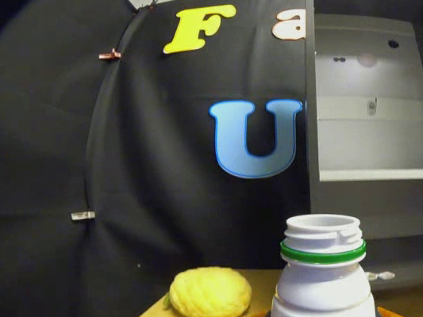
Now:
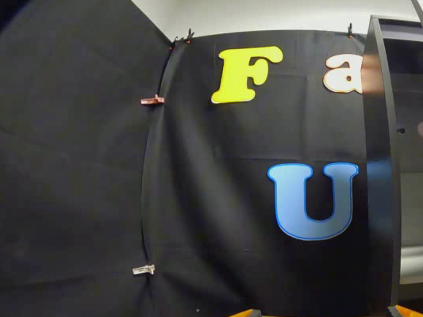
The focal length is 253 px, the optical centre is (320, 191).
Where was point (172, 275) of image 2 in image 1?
[112, 223]
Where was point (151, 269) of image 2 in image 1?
[90, 215]
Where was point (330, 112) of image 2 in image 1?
[277, 56]
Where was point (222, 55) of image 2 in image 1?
[179, 14]
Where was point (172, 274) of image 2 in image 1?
[112, 222]
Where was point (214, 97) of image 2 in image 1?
[166, 48]
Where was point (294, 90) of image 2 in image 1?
[243, 39]
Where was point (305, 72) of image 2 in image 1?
[256, 24]
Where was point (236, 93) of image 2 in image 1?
[187, 43]
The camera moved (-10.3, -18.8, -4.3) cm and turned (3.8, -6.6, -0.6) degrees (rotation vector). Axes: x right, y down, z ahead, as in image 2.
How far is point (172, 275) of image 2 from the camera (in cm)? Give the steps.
In image 1: (112, 223)
Lens distortion: too large to triangulate
Estimated depth ≈ 81.4 cm
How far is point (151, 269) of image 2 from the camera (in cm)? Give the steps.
In image 1: (90, 215)
Lens distortion: too large to triangulate
Estimated depth ≈ 74.0 cm
